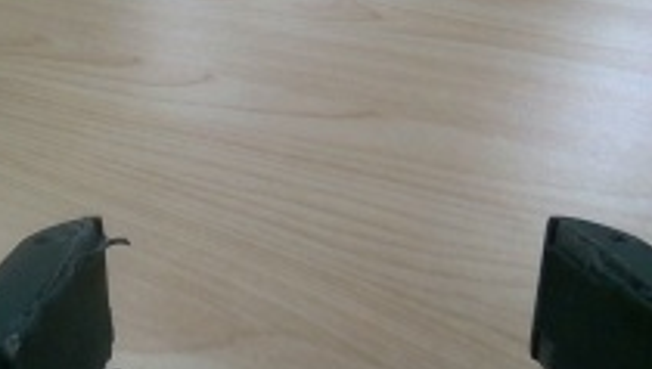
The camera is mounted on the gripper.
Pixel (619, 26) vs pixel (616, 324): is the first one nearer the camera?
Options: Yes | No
No
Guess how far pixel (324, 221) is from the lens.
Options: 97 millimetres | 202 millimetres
202 millimetres
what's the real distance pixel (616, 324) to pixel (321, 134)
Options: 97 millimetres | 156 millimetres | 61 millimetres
156 millimetres
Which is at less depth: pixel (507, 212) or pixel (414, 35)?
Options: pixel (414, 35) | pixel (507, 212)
pixel (507, 212)
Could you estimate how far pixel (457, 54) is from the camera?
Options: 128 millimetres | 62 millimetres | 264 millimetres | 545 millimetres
264 millimetres
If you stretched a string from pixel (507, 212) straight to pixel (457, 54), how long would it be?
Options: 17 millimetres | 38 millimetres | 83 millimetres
83 millimetres
